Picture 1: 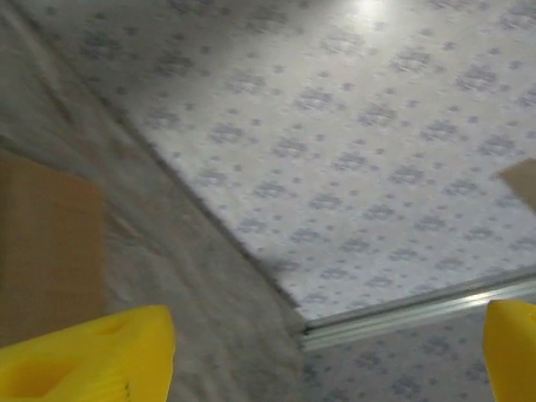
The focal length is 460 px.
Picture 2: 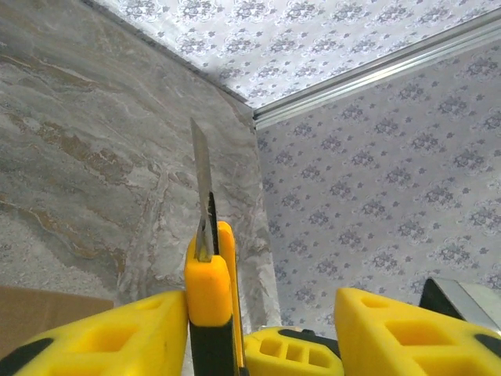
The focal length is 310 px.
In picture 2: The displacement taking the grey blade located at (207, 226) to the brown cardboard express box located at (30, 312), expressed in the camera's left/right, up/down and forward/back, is 4 inches to the left, 2 inches down and 3 inches forward.
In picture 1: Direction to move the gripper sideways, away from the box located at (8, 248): right.
